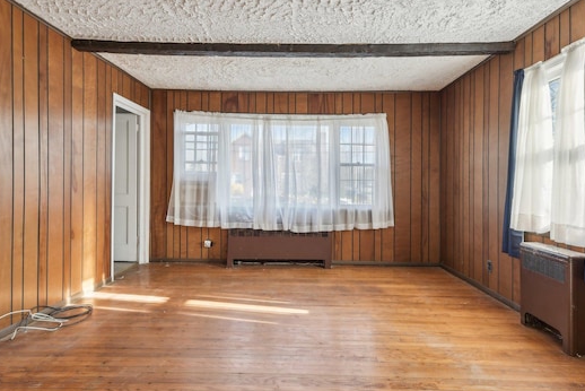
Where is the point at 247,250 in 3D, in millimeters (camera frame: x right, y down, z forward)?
(-617, 759, 4647)

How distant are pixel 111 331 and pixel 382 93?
4.18 metres

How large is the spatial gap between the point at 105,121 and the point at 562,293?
14.5ft

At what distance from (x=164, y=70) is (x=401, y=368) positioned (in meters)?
3.82

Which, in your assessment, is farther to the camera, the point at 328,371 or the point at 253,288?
the point at 253,288

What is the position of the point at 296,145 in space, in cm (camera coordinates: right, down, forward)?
(6, -70, 461)

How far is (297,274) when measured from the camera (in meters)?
4.30

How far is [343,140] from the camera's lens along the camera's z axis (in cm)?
460

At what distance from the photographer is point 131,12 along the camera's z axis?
102 inches

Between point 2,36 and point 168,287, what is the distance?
2595 millimetres

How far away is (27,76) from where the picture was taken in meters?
2.65

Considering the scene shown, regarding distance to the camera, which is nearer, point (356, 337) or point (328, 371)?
point (328, 371)

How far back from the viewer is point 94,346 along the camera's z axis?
235cm

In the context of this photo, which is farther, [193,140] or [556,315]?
[193,140]

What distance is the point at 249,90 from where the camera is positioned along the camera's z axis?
4.69 m

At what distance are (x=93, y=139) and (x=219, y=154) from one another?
60.8 inches

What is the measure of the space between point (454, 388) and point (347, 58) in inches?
115

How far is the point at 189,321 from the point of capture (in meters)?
2.78

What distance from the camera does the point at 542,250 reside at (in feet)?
7.90

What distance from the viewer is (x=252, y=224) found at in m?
4.64

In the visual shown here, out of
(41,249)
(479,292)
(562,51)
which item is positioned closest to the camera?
(562,51)

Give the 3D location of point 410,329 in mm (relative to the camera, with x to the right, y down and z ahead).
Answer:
(929, 1053, 2614)

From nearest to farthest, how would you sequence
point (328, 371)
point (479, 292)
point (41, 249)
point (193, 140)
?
1. point (328, 371)
2. point (41, 249)
3. point (479, 292)
4. point (193, 140)
